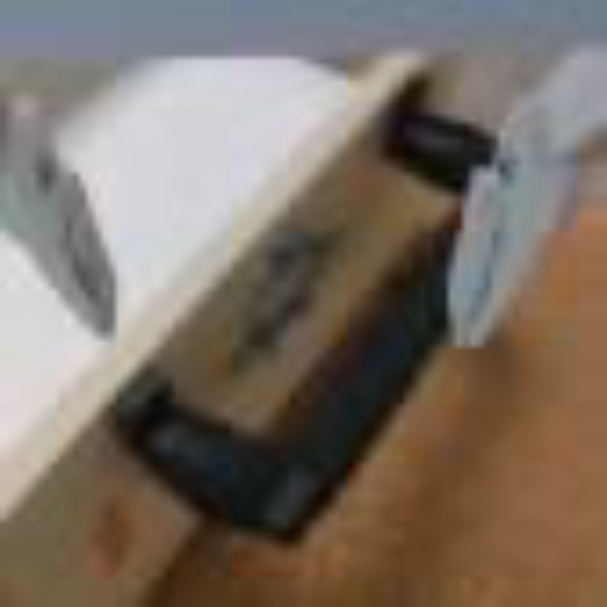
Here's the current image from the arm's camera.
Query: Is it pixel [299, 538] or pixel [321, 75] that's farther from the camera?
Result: pixel [321, 75]
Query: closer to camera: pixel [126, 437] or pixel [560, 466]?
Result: pixel [126, 437]
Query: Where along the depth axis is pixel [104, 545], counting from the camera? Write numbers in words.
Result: thirty-one centimetres
